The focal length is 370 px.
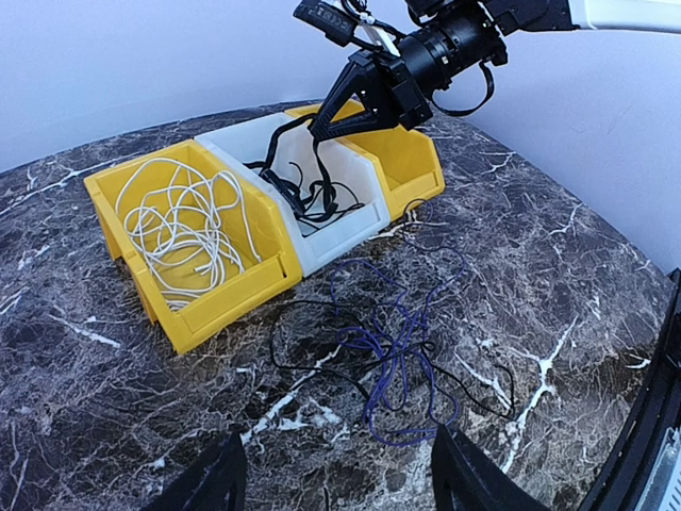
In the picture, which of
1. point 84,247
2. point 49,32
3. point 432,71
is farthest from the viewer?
point 49,32

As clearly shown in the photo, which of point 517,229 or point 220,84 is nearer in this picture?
point 517,229

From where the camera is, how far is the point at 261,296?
0.28 m

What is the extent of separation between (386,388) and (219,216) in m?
0.21

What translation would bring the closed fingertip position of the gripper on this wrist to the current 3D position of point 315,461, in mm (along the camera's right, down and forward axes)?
(-13, 83, 127)

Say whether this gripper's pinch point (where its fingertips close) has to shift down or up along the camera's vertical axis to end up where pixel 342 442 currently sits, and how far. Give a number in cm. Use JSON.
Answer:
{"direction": "down", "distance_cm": 7.4}

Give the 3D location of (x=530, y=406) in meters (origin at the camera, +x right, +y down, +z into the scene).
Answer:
(0.173, 0.129, 0.267)

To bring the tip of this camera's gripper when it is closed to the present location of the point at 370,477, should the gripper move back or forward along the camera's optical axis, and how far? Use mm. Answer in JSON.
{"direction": "forward", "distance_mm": 123}

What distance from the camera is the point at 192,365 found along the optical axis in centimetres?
25.5

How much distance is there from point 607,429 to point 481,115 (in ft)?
2.37

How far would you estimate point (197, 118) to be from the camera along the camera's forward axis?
21.51 inches

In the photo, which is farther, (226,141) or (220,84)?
(220,84)

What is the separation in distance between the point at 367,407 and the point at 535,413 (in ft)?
0.50

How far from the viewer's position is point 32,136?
41.5cm

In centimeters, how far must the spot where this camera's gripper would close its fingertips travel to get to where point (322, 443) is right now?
15.6

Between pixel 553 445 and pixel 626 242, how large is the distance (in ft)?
1.52

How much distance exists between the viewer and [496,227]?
448 millimetres

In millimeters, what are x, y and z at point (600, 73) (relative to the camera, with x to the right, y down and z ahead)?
(514, -350, 503)

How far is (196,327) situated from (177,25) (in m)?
0.48

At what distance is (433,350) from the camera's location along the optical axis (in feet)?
0.98

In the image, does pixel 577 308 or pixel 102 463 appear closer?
pixel 102 463

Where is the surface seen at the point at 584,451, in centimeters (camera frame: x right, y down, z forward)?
(22.2, 17.1, 23.5)

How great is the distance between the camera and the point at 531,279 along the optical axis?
386 mm

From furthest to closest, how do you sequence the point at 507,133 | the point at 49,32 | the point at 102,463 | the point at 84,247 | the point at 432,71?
the point at 507,133 > the point at 49,32 > the point at 84,247 > the point at 432,71 > the point at 102,463

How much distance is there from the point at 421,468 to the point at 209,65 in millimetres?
627

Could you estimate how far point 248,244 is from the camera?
0.31m

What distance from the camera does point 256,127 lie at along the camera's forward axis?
0.39 metres
